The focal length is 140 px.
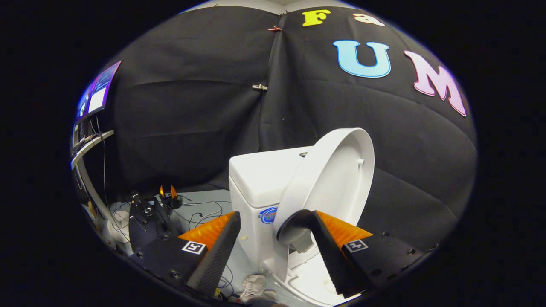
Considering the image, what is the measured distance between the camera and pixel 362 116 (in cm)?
53.8

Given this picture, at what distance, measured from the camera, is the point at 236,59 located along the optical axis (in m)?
0.687

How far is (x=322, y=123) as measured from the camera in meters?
0.745

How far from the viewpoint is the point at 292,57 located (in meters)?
0.794

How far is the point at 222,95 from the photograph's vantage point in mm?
770

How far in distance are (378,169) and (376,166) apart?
0.016 m

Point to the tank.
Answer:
(259, 179)

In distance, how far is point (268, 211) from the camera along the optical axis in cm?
18.5

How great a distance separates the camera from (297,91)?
84.0 cm

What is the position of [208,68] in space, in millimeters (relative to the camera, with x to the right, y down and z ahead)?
(-427, -655, 619)

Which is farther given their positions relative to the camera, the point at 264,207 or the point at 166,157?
the point at 166,157

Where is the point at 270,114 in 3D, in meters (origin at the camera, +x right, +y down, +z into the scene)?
(-0.045, -0.387, 1.009)

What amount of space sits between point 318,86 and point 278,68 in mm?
445

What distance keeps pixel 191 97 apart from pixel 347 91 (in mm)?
877

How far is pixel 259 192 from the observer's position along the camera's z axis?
172mm

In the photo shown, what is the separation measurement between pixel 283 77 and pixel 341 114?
0.599m

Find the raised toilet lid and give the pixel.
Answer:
(329, 183)

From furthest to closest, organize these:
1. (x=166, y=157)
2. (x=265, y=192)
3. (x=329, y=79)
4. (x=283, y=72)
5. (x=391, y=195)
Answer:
(x=283, y=72) > (x=166, y=157) > (x=329, y=79) > (x=391, y=195) > (x=265, y=192)
